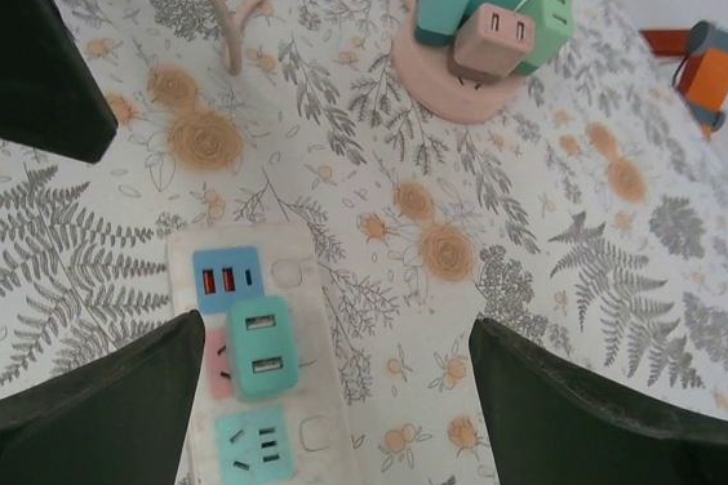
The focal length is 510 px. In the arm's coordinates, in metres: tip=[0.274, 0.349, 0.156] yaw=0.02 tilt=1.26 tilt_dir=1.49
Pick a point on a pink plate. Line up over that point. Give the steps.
Pink plate: pixel (433, 84)
Where the gripper would land: (289, 367)
Gap right in the picture ≈ 0.103 m
Gap up in the picture ≈ 0.214 m
Picture right, in the arm's axes = (cos(yaw), sin(yaw)) = (cos(0.02), sin(0.02)) = (1.000, 0.020)
Picture up, in the arm's axes = (-sin(yaw), cos(yaw)) = (-0.020, 1.000)
Move = gap right × picture right + gap up × picture up = 0.103 × (1.000, 0.020) + 0.214 × (-0.020, 1.000) = (0.099, 0.216) m
Target = tip + move = (0.274, 0.349) + (0.099, 0.216) = (0.373, 0.565) m
Length of the move = √(0.099² + 0.216²) = 0.238 m
Lined up to begin with (within 0.02 m)? 0.238 ≥ 0.02, so no
